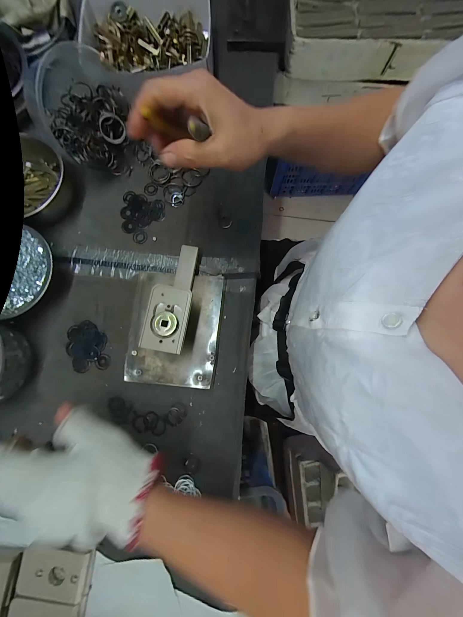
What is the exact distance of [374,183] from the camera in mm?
199

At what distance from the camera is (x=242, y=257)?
34.1 cm

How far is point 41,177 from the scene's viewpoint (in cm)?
35.5

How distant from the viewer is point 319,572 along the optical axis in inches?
7.51

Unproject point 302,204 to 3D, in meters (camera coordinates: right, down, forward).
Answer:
(0.361, -0.528, 1.140)

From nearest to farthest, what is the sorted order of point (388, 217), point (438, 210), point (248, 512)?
point (438, 210), point (388, 217), point (248, 512)

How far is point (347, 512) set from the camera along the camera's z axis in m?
0.226

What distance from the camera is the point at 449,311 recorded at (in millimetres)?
151

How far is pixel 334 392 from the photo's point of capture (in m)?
0.193

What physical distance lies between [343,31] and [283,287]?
704mm

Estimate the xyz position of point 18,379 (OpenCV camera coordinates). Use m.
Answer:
(-0.280, 0.094, 0.296)

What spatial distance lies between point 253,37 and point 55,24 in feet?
1.123

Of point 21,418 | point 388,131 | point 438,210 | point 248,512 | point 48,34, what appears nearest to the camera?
point 438,210

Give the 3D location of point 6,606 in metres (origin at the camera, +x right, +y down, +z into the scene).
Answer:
(-0.257, 0.341, 0.258)

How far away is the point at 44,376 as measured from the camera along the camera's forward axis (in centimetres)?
31.9

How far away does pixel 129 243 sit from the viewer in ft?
1.155

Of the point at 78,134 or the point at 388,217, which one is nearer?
the point at 388,217

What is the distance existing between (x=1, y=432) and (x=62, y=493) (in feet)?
0.694

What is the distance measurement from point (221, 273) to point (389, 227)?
0.702ft

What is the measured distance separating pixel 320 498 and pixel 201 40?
98.1cm

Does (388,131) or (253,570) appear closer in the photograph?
(253,570)

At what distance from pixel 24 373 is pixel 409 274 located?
0.446m

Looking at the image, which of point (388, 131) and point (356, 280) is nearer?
point (356, 280)
